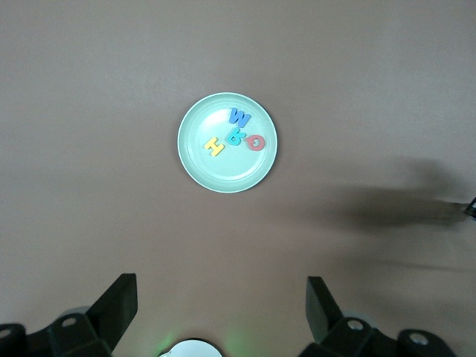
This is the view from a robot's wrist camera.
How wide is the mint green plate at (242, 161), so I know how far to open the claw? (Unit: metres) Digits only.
0.199
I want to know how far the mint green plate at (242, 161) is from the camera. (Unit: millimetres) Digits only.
599
